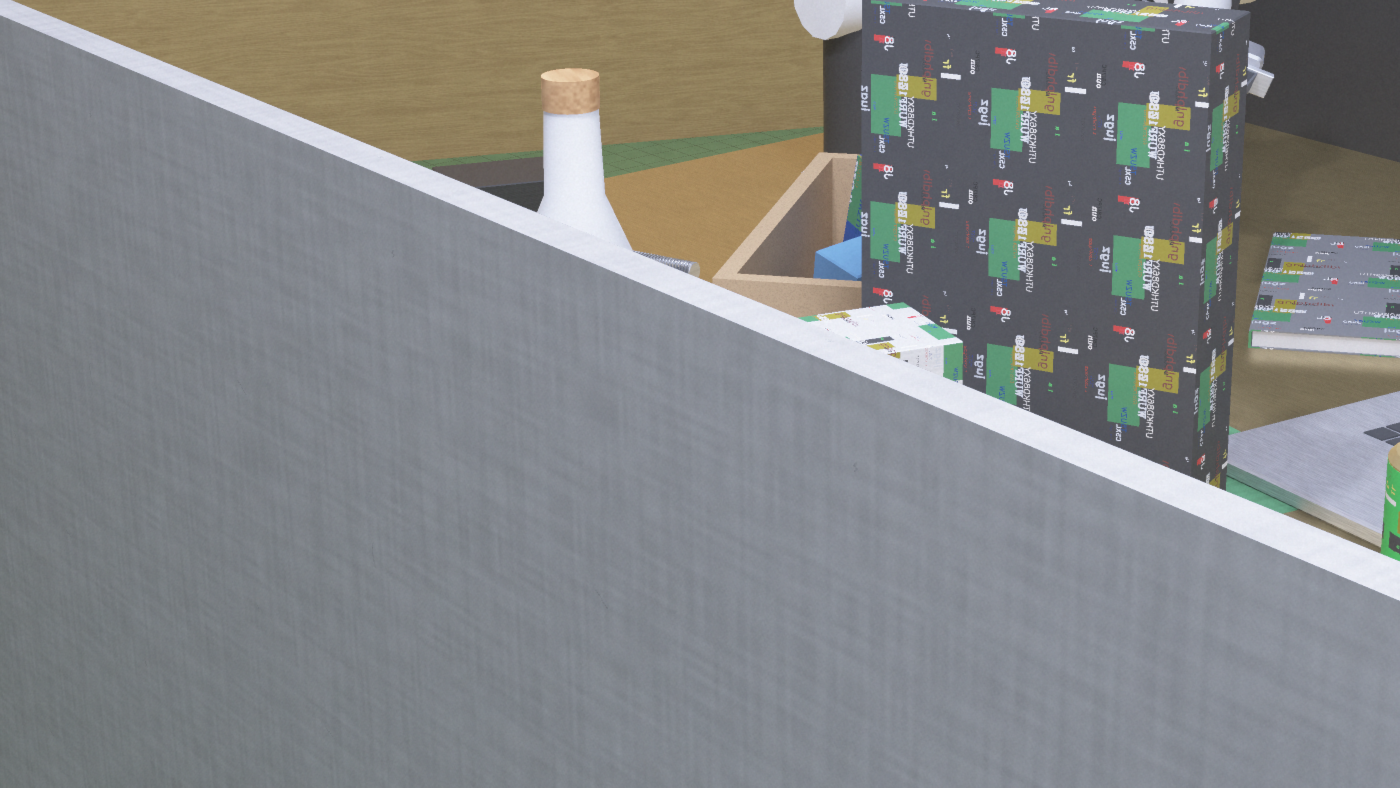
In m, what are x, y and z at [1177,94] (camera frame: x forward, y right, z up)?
(1.389, 0.247, 0.155)

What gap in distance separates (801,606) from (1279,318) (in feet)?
3.323

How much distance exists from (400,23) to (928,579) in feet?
13.944

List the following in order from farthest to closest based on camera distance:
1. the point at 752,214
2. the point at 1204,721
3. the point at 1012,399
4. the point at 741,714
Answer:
the point at 752,214
the point at 1012,399
the point at 741,714
the point at 1204,721

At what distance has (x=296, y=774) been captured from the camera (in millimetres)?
1353

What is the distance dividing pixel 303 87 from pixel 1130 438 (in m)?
3.729

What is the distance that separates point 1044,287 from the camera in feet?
4.800

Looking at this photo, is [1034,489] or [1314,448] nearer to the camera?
[1034,489]

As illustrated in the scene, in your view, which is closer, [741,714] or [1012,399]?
[741,714]

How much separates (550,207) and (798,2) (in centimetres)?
79.5

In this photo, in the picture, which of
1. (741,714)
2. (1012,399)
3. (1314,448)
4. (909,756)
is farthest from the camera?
(1314,448)

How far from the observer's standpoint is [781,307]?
164.1 centimetres

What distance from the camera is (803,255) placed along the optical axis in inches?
72.24

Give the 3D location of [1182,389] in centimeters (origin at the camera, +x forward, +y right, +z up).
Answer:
(144.0, 25.8, 0.2)

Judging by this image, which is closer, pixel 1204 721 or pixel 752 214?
pixel 1204 721

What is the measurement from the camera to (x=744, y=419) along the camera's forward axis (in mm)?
953

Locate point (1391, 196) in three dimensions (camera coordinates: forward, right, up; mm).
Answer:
(2212, 569, 162)

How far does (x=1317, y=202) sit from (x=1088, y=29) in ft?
2.797

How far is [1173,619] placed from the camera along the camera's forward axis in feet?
2.598

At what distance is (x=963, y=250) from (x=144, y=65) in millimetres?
454

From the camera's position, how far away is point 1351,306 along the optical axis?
6.252 ft

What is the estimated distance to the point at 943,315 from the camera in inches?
59.10

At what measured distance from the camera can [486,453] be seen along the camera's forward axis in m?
1.115
